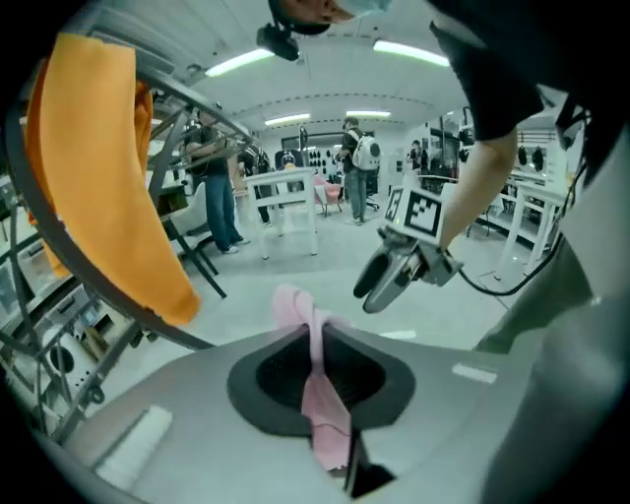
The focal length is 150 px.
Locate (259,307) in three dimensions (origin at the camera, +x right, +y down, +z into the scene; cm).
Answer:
(-34.3, 35.3, 86.4)

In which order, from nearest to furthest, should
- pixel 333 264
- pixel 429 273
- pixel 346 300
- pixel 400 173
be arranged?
1. pixel 429 273
2. pixel 346 300
3. pixel 333 264
4. pixel 400 173

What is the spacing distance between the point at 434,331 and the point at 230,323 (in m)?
1.098

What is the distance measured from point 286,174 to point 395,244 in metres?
1.134

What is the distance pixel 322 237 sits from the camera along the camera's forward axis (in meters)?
1.859

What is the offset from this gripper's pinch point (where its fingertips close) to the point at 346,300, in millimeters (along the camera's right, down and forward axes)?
(188, 246, 751)

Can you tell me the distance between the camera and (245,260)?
1.495 metres

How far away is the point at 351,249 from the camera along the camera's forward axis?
4.830 ft

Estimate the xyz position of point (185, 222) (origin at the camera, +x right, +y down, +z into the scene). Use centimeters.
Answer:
(-73.2, -16.1, 68.2)

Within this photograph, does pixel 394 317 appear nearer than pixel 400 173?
Yes

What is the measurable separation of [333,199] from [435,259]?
2.897 meters

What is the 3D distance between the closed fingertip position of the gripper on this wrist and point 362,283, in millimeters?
182

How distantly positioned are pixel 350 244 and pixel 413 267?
1418 mm

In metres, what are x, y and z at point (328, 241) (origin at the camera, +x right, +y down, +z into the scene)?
(0.162, -0.112, 1.726)

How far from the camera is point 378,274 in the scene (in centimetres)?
26.4

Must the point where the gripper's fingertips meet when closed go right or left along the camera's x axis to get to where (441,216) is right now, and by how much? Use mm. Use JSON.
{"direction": "right", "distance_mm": 161}

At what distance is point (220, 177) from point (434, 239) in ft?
6.376

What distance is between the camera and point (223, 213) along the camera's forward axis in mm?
1729

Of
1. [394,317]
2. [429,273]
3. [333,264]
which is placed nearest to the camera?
[429,273]

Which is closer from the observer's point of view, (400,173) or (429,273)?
(429,273)

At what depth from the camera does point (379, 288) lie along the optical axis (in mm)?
204

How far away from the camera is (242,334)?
683 millimetres

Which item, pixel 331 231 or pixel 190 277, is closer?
pixel 190 277

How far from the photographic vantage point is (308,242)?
174.9cm

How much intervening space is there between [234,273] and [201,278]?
378 millimetres

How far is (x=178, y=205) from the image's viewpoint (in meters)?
1.725

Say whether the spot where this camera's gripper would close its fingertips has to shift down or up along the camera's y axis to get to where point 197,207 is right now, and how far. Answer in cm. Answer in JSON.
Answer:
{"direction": "up", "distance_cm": 32.4}
